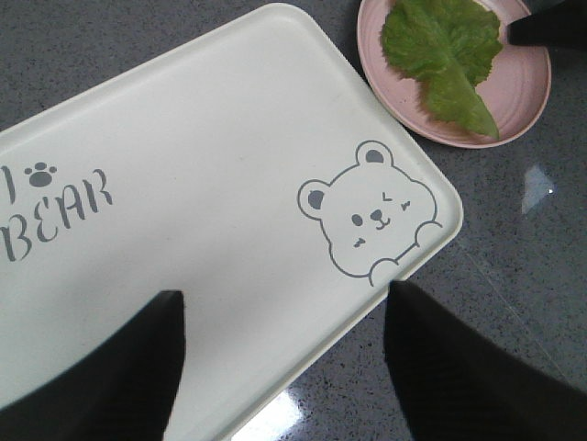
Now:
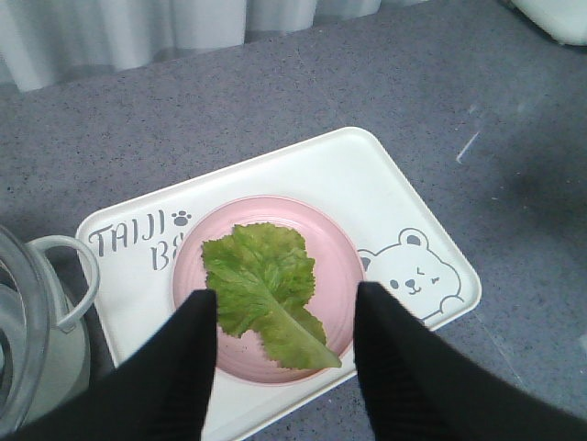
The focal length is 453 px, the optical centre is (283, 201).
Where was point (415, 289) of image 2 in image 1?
[382, 222]
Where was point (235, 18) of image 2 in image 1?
out of view
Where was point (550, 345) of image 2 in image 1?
[542, 261]
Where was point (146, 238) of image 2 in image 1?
out of view
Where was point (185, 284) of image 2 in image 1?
[64, 277]
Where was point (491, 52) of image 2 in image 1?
out of view
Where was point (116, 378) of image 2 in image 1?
on the gripper
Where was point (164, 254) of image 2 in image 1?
[24, 235]
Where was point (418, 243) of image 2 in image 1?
[381, 160]
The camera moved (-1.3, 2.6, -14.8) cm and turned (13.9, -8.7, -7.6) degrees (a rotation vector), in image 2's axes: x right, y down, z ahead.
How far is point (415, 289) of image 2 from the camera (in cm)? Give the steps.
In image 1: (382, 222)
Lens distortion: small
Without the rotation = (382, 222) rotated by (-13.9, 8.7, 7.6) degrees = (452, 359)
Disparity in y = 359 - 289 = 70 px
Pixels from centre = 359 - 201 = 158 px
Depth = (focal length * move down - pixels from centre * move ahead) / disparity = (453 * 2.6 - 158 * (-14.8)) / 70 = (1177.8 - (-2338.4)) / 70 = 3516.2 / 70 = 50.2 cm
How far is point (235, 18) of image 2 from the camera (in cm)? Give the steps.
In image 1: out of view, so can't triangulate
Estimated depth ~ 63.6 cm
